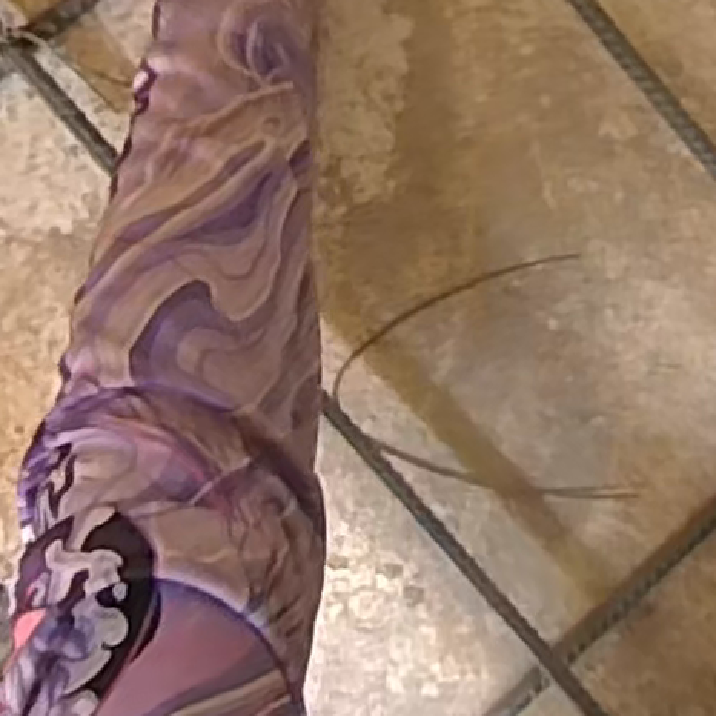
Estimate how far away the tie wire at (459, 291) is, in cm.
51.0
